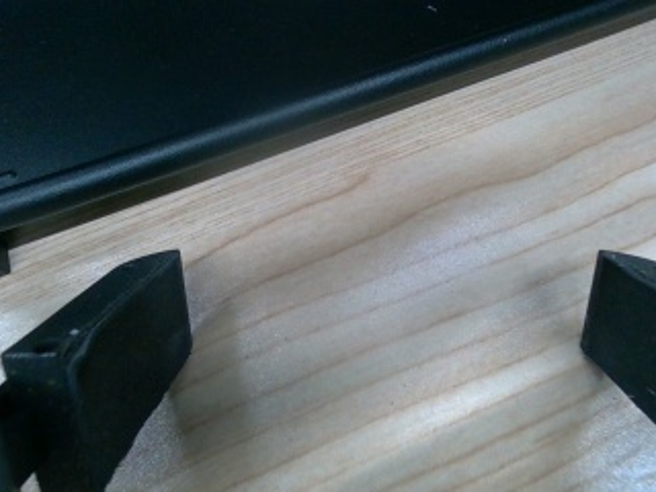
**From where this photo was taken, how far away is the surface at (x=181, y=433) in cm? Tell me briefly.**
The surface at (x=181, y=433) has a depth from the camera of 12.1 cm.

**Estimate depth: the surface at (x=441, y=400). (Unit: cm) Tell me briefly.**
Looking through the camera, the surface at (x=441, y=400) is about 12.7 cm away.

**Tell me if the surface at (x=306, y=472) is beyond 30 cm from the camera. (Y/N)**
N

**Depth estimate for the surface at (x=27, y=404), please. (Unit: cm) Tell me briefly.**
The z-distance from the camera to the surface at (x=27, y=404) is 6.5 cm.

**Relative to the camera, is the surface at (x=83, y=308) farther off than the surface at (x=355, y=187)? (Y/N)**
N

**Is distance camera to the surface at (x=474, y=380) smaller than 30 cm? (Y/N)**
Y

